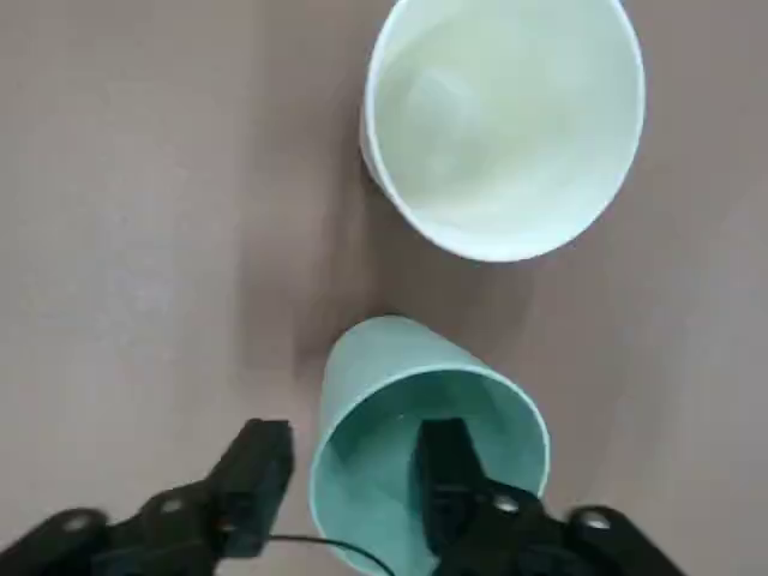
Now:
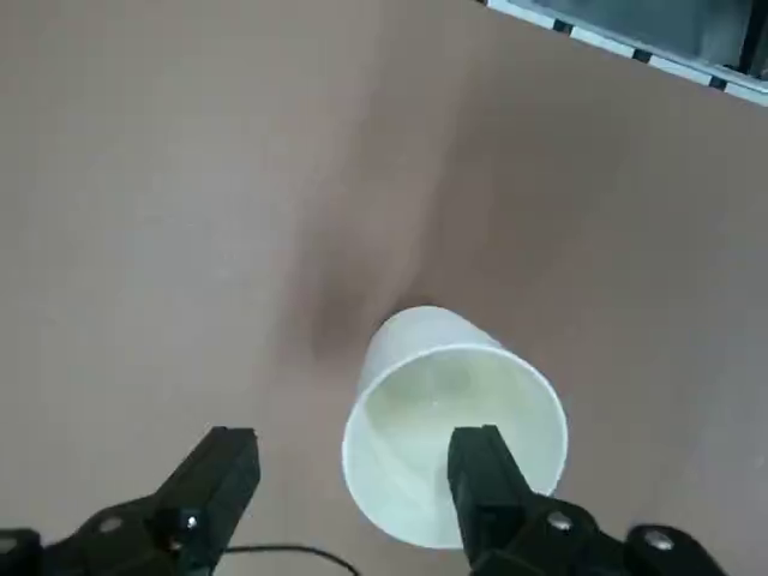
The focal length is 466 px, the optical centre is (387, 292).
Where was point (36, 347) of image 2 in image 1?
out of view
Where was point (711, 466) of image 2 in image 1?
[734, 250]
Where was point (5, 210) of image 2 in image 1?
out of view
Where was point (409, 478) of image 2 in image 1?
[440, 223]
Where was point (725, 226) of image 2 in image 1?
out of view
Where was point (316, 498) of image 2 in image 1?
[317, 337]
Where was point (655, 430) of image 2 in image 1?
[678, 213]
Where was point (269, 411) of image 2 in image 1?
[247, 225]
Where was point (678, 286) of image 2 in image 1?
[689, 35]
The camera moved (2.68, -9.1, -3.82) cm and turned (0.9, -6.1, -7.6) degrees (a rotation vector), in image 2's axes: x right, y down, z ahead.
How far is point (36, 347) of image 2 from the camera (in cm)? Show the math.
Same point in image 1: out of view, so can't triangulate
Depth by eye ~ 22.1 cm
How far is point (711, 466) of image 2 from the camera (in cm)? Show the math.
Same point in image 1: (734, 250)
Lens distortion: small
Corrected for the turn = (734, 250) rotated by (-0.9, 6.1, 7.6) degrees = (820, 308)
Shift in y = 308 - 466 = -158 px
Pixels from centre = 308 - 292 = 16 px
Depth = (focal length * move down - pixels from centre * move ahead) / shift = (466 * (-9.1) - 16 * (-3.82)) / (-158) = (-4240.6 - (-61.12)) / (-158) = -4179.48 / (-158) = 26.5 cm
